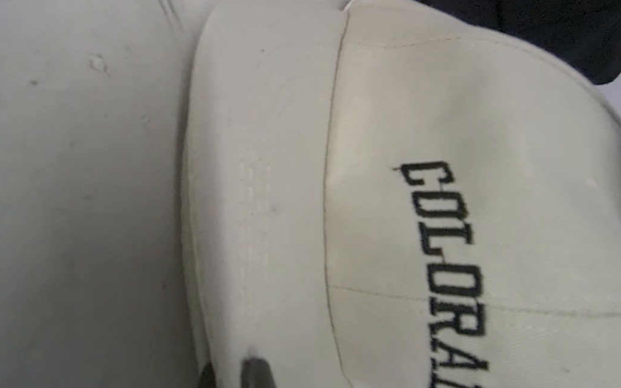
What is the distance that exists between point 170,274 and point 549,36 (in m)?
0.29

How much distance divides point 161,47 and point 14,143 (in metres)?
0.05

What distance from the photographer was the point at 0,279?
0.07 m

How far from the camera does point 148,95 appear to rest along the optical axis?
98mm

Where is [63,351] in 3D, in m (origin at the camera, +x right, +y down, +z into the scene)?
(-0.052, 0.031, 0.080)

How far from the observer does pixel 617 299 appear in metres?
0.13

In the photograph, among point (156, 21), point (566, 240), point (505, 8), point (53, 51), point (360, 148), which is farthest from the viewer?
point (505, 8)

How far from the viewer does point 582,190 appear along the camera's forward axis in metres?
0.14

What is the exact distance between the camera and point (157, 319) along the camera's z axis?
10.1cm

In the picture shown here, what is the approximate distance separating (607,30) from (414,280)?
0.24 m

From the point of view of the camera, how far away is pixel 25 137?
7.1 cm

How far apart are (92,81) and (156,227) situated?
1.49 inches

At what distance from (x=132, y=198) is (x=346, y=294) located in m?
0.09

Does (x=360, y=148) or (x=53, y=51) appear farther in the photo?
(x=360, y=148)

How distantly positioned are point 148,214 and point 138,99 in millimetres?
28

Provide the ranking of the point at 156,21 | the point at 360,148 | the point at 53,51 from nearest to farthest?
1. the point at 53,51
2. the point at 156,21
3. the point at 360,148

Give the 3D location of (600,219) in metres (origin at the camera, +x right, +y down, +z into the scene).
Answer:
(0.084, 0.006, 0.141)

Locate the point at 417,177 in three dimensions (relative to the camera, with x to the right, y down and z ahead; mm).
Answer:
(35, -6, 152)

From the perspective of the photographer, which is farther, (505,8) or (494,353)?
(505,8)

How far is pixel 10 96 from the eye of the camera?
0.07 metres

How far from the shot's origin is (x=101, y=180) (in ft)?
0.28

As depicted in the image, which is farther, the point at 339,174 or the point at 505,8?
the point at 505,8

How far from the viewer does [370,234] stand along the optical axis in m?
0.15
